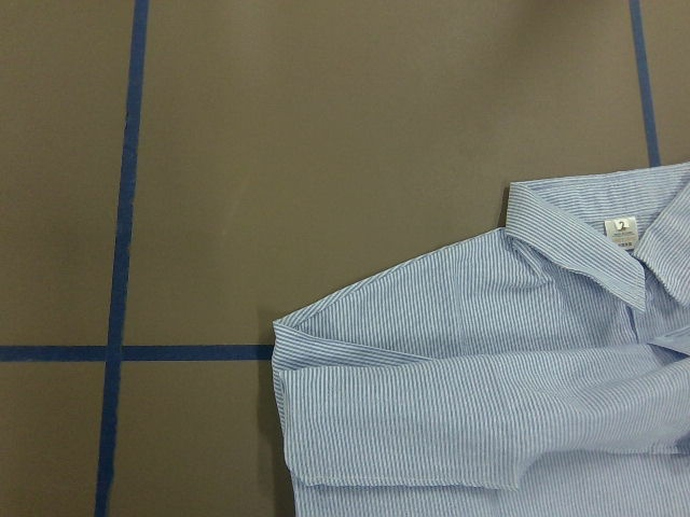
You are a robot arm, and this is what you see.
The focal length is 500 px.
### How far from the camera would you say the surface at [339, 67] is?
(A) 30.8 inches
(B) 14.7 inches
B

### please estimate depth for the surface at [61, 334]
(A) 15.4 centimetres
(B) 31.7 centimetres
B

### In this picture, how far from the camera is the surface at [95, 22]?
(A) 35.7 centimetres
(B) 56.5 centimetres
A

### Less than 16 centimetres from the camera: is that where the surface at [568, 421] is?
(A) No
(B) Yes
A

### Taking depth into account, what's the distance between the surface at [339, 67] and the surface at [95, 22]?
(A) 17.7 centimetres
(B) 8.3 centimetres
A

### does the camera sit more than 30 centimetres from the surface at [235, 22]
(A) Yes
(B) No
A

